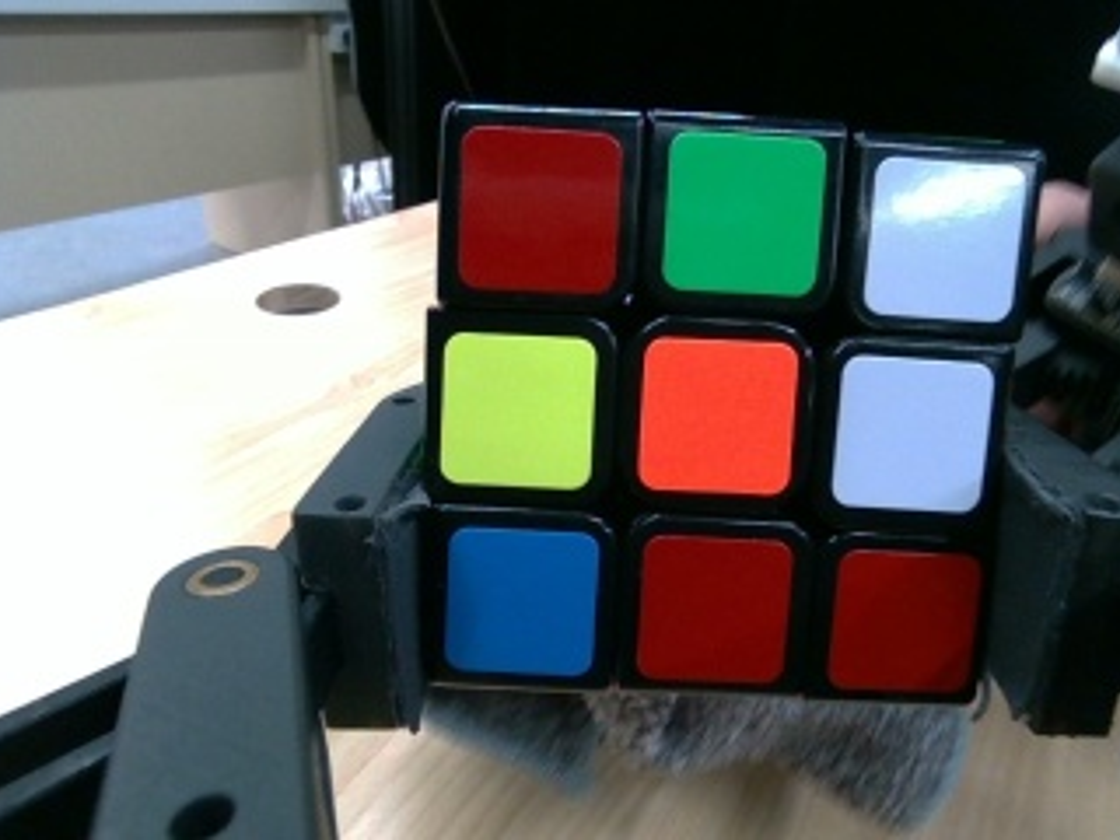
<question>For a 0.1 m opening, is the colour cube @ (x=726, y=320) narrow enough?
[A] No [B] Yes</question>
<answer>[B]</answer>
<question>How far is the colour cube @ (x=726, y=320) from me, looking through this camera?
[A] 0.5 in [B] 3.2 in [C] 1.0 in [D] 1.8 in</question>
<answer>[B]</answer>
